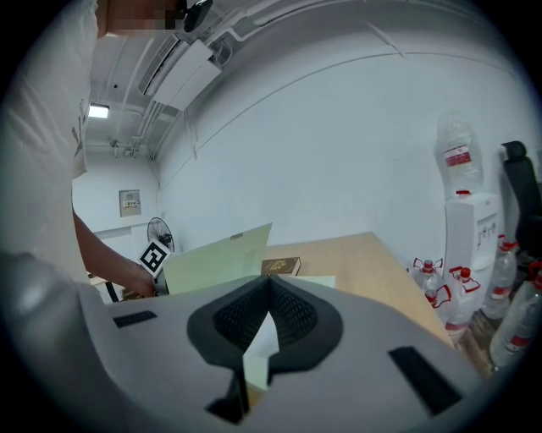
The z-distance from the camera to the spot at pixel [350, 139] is 74.2 cm.
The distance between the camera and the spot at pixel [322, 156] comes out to 85.4 cm.
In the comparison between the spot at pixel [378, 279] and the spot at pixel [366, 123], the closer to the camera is the spot at pixel [378, 279].
